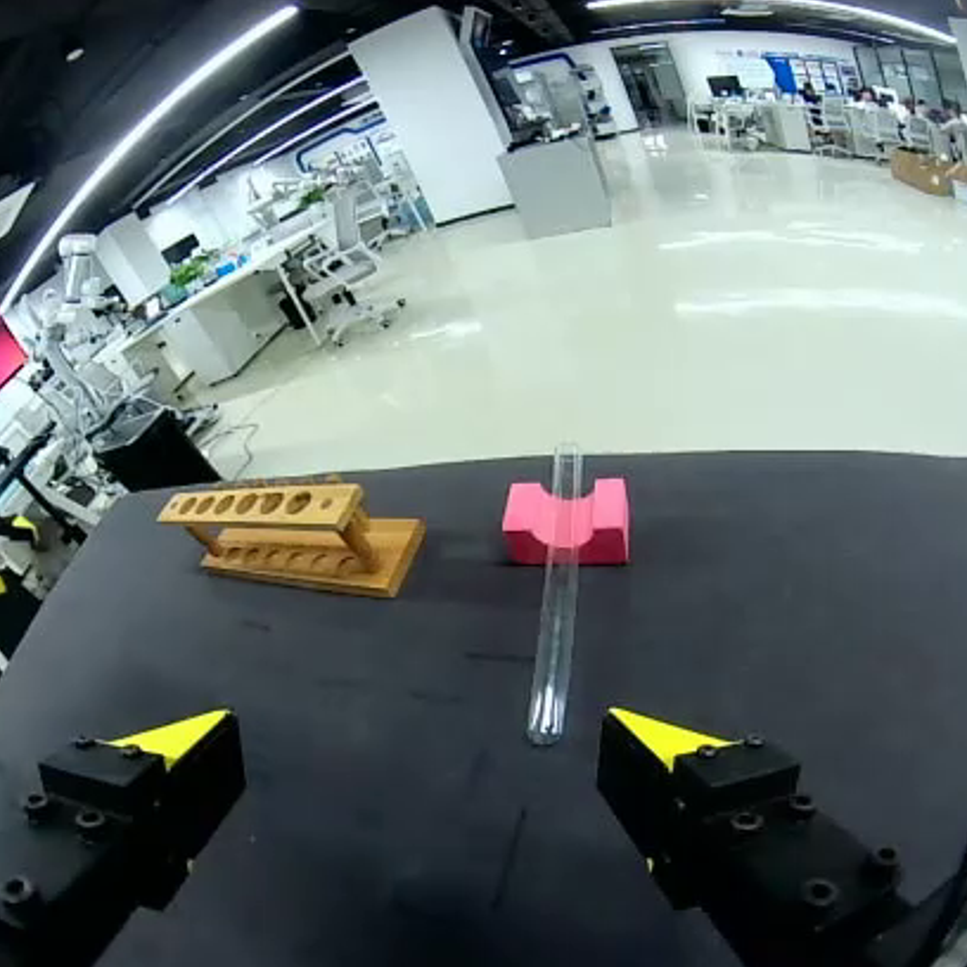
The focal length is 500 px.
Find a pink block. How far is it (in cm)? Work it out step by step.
Position in the image: (598, 517)
Endpoints: (503, 521), (629, 521)
Span in the image = 629 − 503 = 126 px
True span ≈ 8.1 cm
Depth = focal length × true span ÷ span in the image = 500 × 8.1 ÷ 126 = 32.1 cm
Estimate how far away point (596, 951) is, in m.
0.17
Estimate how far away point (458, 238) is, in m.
3.96
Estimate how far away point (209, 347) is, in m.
3.36
